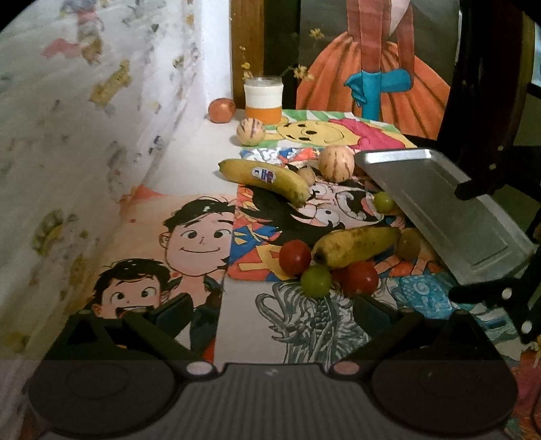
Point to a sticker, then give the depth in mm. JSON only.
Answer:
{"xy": [263, 173], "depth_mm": 302}

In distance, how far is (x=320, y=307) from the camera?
191mm

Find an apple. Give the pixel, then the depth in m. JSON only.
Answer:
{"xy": [221, 110], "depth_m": 0.502}

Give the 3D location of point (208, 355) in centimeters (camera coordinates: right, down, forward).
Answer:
(-4.5, 8.4, 15.7)

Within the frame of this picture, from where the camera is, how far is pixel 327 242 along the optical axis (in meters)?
0.186

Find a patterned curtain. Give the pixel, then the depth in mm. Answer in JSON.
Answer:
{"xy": [85, 118], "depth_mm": 140}

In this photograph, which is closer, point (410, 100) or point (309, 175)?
point (309, 175)

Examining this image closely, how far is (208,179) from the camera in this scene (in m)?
0.339

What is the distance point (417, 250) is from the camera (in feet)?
0.732

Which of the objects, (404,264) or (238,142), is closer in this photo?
(404,264)

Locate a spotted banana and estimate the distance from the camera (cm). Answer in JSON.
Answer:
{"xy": [355, 245], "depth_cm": 20.4}

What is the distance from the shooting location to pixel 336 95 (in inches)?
29.02

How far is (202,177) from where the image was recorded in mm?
342

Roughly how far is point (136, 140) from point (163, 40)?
0.545 ft

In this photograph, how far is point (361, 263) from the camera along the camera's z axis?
7.67 inches

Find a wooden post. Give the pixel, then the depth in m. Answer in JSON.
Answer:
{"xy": [247, 44], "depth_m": 0.461}

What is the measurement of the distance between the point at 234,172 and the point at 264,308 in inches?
7.70

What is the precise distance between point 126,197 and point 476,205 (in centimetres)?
48.4

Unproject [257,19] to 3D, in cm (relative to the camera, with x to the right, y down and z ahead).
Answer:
(-3.5, -49.6, 41.8)

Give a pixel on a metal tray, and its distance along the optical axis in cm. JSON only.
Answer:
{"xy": [440, 210], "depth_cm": 29.3}

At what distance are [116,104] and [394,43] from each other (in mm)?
859

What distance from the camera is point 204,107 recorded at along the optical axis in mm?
541

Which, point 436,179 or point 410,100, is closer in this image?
point 436,179
